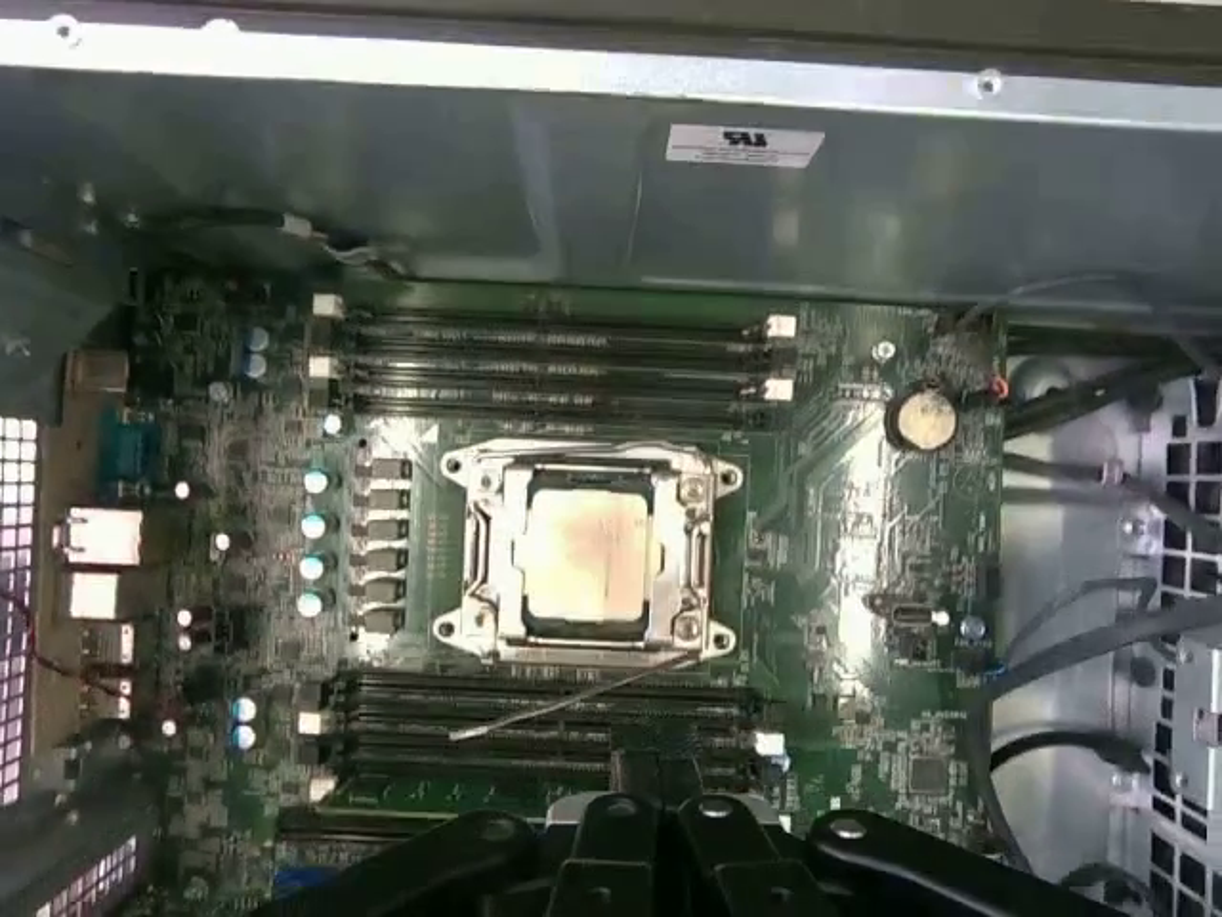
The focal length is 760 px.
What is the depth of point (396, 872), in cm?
9.7
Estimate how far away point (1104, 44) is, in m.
0.113
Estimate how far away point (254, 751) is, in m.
0.261
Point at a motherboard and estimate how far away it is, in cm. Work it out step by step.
Position in the image: (455, 505)
Edges: (160, 593), (994, 615)
Span in pixels = sqrt((994 - 160)^2 + (615 - 593)^2) = 834 px
Physical span ≈ 29.3 cm
Depth = focal length * physical span / span in pixels = 760 * 29.3 / 834 = 26.7 cm
